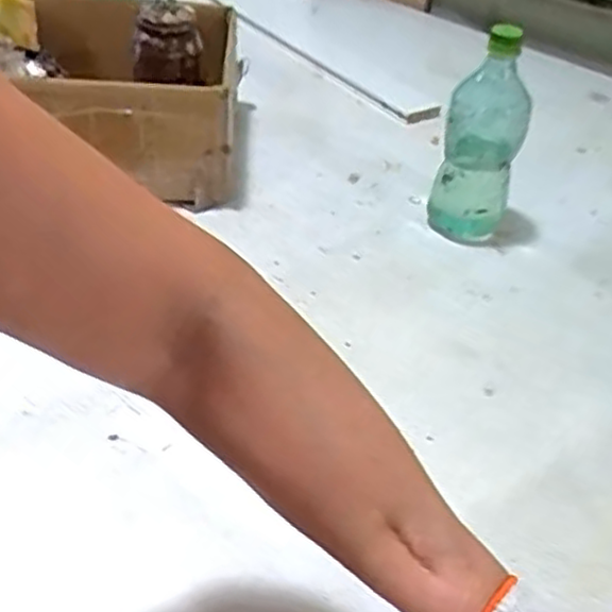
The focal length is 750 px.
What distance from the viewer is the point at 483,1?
1.329m

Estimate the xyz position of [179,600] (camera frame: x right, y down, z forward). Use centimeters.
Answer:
(-7.7, 17.9, 45.0)

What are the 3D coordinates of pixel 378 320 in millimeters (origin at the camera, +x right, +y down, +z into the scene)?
(67, 13, 687)

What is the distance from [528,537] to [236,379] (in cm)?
31.8

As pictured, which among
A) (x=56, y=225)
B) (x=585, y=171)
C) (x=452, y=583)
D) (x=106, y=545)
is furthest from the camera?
(x=585, y=171)

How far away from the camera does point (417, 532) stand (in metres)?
0.323

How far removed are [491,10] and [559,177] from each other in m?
0.563

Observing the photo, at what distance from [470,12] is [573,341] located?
914 mm

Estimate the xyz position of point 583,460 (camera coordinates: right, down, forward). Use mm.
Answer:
(208, 116, 550)

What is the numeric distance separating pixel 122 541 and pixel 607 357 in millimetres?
437

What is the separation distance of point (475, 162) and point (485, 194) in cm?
3.5

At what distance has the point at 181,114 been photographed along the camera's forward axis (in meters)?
0.712

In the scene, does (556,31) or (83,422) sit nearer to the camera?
(83,422)

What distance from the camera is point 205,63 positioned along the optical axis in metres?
0.790

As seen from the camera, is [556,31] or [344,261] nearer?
[344,261]

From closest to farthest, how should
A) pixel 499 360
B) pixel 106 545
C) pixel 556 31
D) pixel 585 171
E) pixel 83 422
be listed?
pixel 106 545 → pixel 83 422 → pixel 499 360 → pixel 585 171 → pixel 556 31

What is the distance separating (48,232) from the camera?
0.250 meters

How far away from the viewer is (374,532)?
0.318 meters

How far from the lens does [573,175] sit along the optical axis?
904mm

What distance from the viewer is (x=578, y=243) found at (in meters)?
0.796

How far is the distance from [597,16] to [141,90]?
3.071 feet

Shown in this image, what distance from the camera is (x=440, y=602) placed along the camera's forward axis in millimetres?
311
